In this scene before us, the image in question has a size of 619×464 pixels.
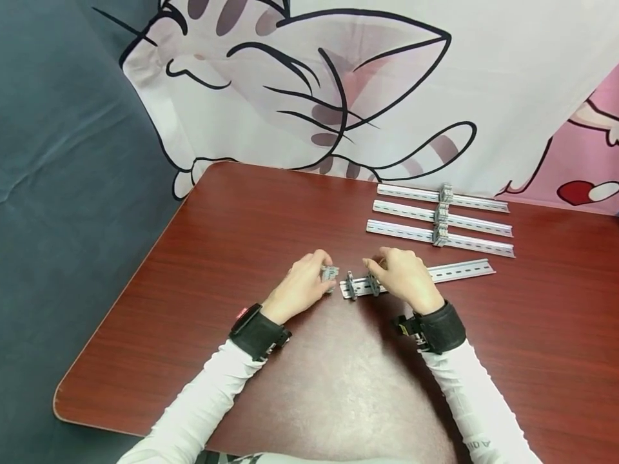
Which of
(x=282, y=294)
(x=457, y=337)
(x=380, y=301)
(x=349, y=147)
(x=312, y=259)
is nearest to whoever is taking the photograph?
(x=457, y=337)

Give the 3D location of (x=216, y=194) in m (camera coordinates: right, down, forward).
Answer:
(-0.209, -0.094, 0.704)

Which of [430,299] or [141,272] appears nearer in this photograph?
[430,299]

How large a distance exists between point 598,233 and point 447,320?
555mm

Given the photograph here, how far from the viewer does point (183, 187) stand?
0.659 m

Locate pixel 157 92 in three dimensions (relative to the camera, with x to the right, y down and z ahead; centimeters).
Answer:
(-26.3, -26.8, 54.5)

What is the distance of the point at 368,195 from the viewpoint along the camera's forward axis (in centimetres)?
71.4

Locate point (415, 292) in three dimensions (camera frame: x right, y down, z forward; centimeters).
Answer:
(13.9, 8.8, 39.5)

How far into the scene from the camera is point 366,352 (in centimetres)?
47.9

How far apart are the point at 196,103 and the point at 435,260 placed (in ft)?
1.917

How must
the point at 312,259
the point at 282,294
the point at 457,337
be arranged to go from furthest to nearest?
the point at 312,259 → the point at 282,294 → the point at 457,337

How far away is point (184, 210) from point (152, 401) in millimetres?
391

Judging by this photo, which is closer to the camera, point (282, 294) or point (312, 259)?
point (282, 294)

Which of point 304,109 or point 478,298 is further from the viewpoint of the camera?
point 304,109

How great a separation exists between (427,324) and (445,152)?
425 millimetres

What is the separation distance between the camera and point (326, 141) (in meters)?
0.666

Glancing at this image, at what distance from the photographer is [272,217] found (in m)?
0.652

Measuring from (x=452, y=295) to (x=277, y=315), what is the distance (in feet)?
1.101

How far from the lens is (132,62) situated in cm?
48.0

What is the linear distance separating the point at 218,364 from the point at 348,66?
1.778 feet

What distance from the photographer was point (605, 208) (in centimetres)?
66.3

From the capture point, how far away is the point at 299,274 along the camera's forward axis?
447 millimetres

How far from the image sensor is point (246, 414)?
0.424 metres
